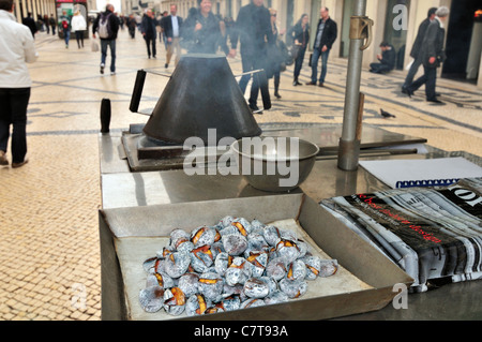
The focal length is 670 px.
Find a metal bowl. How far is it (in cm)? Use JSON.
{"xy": [274, 162], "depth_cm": 119.4}
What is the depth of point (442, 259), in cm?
100.2
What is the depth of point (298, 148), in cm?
132.5
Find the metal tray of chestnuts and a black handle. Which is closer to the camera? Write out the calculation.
Metal tray of chestnuts: pixel (239, 263), depth ≈ 100.1 cm
Black handle: pixel (137, 91), depth ≈ 150.9 cm
Depths: 100.1 < 150.9
Answer: metal tray of chestnuts
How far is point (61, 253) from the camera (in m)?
1.721
